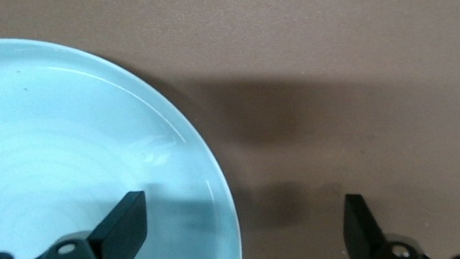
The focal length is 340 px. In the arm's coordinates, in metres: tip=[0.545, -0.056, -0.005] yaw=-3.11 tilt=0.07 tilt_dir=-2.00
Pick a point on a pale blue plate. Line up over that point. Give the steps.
Pale blue plate: at (76, 148)
Spot straight below the gripper: (248, 202)
Error right in the picture ≈ -0.078 m
Error up in the picture ≈ 0.029 m
Picture right, in the arm's axes = (cos(yaw), sin(yaw)) = (cos(-3.11), sin(-3.11)) = (-1.000, -0.032)
Picture up, in the arm's axes = (-sin(yaw), cos(yaw)) = (0.032, -1.000)
Move = error right × picture right + error up × picture up = -0.078 × (-1.000, -0.032) + 0.029 × (0.032, -1.000) = (0.079, -0.027) m
Goal = tip + move = (0.545, -0.056) + (0.079, -0.027) = (0.624, -0.083) m
Distance to move = √(0.079² + (-0.027)²) = 0.083 m
Lined up already (within 0.02 m)? 0.083 ≥ 0.02, so no
